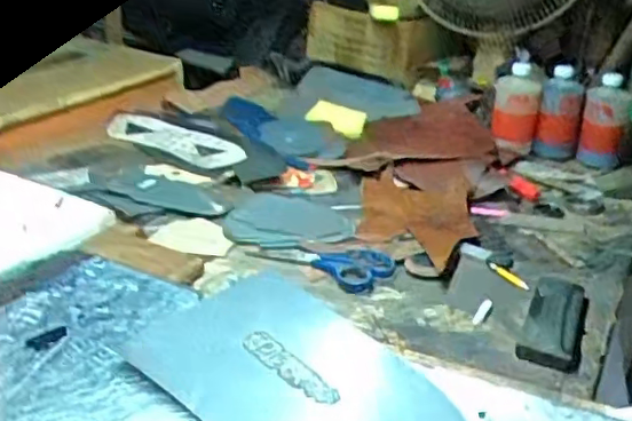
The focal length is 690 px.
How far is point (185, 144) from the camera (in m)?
1.083
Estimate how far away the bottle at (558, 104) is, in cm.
118.2
